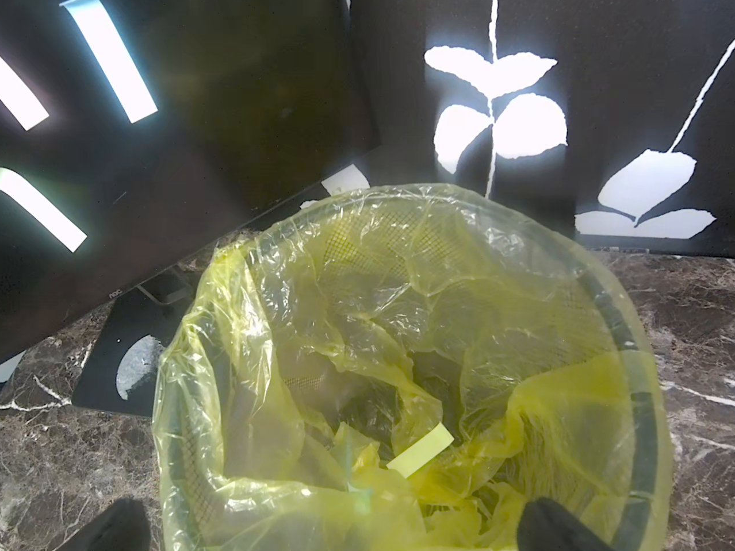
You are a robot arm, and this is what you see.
Query: What's the spacing between the jaw tips and the yellow bag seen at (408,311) in mm? Just the number.
Result: 252
Query: In which lateral direction, left or right, does the yellow-green paper strip sit relative to the gripper?
Result: right
Query: Distance the end effector must still advance to come level with the yellow-green paper strip in mm? Just the number.
Result: 213
